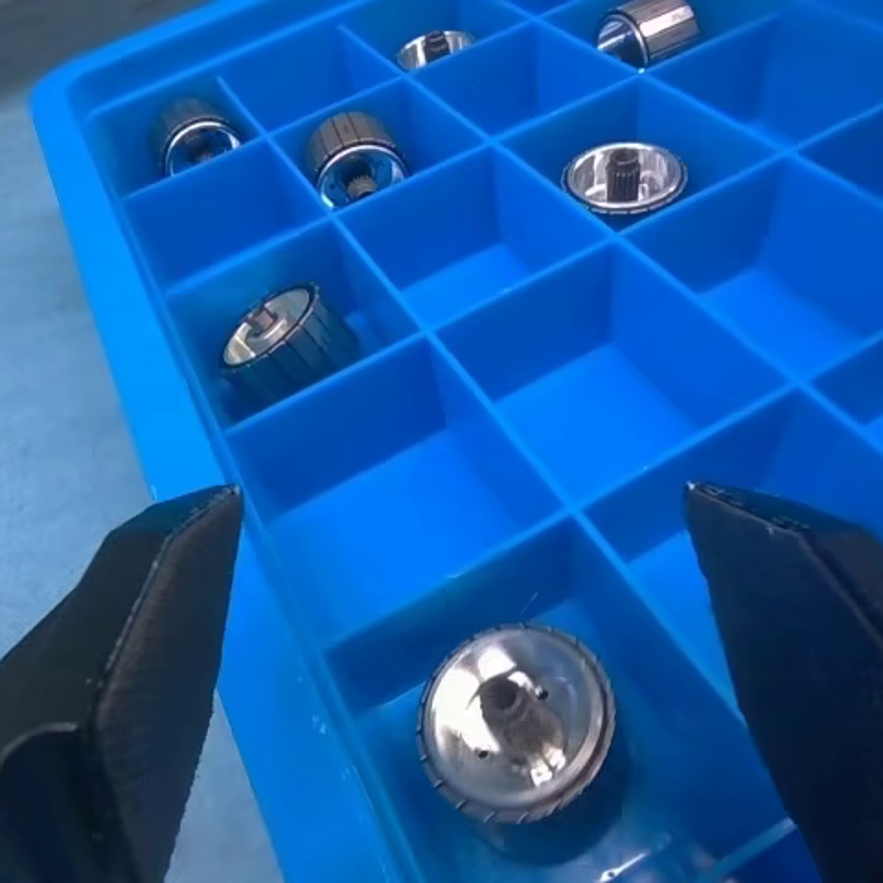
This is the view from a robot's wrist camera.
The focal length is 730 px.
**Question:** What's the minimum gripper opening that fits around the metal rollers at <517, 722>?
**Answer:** It measures about 3.3 cm.

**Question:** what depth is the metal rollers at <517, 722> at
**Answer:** Looks like 12.1 cm.

